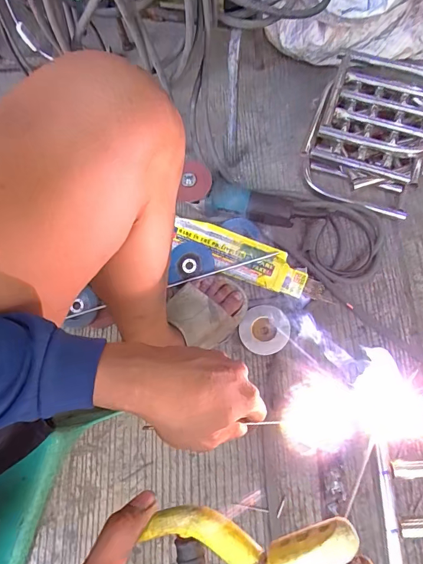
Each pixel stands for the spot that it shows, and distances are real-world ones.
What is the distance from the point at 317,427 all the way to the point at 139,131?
60.0cm

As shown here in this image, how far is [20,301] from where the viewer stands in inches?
12.16

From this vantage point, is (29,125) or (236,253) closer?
(29,125)

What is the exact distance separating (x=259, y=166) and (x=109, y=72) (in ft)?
2.168

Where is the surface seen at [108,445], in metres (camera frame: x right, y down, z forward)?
(-0.188, 0.301, 0.692)

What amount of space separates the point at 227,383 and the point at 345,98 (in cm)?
76.8

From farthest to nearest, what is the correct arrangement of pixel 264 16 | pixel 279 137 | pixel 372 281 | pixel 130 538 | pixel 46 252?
1. pixel 279 137
2. pixel 372 281
3. pixel 264 16
4. pixel 46 252
5. pixel 130 538

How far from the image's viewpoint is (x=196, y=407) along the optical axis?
26.9 cm

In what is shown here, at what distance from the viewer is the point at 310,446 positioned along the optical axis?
0.673 metres

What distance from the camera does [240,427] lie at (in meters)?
0.347

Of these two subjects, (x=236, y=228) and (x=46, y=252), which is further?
(x=236, y=228)

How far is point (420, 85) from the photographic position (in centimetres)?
84.0

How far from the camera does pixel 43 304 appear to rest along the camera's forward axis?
318 millimetres

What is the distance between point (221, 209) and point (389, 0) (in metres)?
0.532

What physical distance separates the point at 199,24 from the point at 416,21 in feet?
1.960

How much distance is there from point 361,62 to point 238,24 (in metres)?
0.365

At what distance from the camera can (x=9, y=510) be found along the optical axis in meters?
0.405

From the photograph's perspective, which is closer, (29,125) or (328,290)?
(29,125)

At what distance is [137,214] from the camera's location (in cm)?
34.7

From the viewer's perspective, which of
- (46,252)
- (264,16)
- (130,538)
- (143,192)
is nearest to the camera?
(130,538)

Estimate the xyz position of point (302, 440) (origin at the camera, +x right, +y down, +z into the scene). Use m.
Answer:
(0.165, 0.289, 0.679)

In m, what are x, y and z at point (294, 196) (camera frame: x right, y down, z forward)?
(0.181, -0.186, 0.832)

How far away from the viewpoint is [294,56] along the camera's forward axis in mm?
957
